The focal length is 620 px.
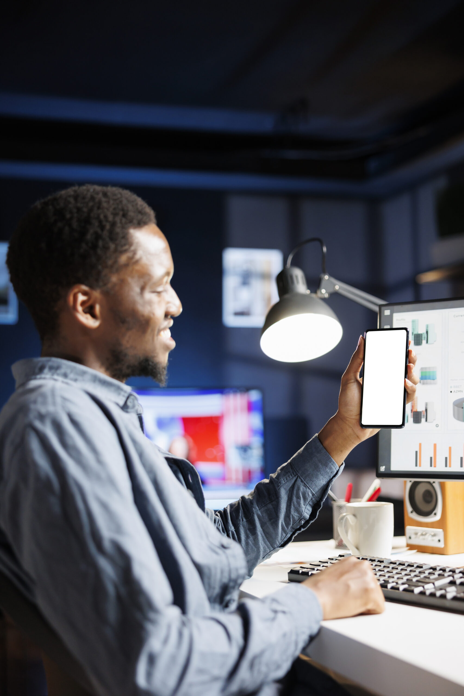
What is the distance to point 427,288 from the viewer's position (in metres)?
4.05

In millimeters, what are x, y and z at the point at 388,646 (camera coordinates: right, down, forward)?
(186, 355, 738)

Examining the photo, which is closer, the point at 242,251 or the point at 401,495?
the point at 401,495

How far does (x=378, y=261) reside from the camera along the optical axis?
14.5 feet

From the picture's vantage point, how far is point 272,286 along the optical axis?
13.6ft

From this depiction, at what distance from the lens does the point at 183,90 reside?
329 centimetres

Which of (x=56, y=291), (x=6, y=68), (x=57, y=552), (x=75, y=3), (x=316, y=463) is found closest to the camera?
(x=57, y=552)

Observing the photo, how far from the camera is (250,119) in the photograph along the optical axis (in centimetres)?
370

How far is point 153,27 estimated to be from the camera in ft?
8.98

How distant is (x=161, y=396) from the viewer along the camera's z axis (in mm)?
3557

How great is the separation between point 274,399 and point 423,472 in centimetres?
289

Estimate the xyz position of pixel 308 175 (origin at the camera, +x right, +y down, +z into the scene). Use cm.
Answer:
(49, -110, 396)

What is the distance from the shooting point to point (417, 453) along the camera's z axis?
1248mm

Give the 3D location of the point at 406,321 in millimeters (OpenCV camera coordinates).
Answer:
(361, -55, 1286)

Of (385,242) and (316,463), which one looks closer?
(316,463)

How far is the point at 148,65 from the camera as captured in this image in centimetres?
303

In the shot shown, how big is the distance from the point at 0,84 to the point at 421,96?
7.44 ft

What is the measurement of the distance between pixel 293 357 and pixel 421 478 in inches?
15.5

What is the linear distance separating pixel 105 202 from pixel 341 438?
25.1 inches

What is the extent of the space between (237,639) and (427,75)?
3.23 metres

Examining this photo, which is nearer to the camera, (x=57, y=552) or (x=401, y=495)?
(x=57, y=552)

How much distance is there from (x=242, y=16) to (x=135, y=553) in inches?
103

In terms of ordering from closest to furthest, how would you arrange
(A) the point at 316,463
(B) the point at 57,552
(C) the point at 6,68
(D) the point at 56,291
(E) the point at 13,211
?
1. (B) the point at 57,552
2. (D) the point at 56,291
3. (A) the point at 316,463
4. (C) the point at 6,68
5. (E) the point at 13,211
